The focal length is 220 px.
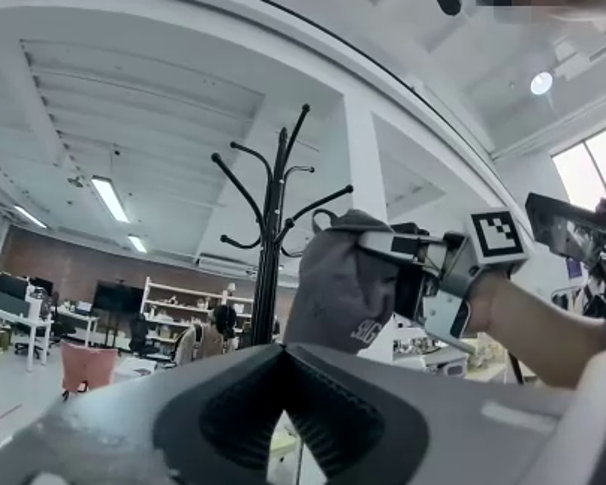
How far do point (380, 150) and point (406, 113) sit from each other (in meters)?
0.390

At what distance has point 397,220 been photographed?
2.574m

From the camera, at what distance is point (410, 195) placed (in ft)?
7.817

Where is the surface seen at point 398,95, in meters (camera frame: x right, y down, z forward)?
(0.685, -0.996, 1.336)

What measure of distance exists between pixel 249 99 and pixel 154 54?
70.4 centimetres

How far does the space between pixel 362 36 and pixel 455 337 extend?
12.643 feet

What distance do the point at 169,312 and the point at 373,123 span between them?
15.370ft

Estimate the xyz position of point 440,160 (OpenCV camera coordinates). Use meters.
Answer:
(1.063, -0.600, 1.552)

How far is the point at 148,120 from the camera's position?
1.453 meters

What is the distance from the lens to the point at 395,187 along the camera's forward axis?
232.7 centimetres

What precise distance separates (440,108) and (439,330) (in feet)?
15.601

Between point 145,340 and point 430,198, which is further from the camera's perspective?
point 145,340

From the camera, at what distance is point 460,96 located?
3468mm

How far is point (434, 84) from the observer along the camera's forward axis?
3.232m

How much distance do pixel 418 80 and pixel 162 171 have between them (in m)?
4.173

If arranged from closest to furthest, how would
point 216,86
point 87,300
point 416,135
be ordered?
point 216,86, point 416,135, point 87,300

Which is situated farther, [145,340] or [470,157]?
[145,340]

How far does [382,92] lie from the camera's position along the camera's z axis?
133.7 centimetres

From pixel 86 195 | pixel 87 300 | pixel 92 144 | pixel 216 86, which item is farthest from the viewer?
pixel 87 300

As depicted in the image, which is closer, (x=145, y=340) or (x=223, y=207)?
(x=223, y=207)

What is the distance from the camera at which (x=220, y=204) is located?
8.203 ft

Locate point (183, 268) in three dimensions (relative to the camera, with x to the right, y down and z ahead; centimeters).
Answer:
(-253.9, 59.5, 441.3)

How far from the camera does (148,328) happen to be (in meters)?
3.801
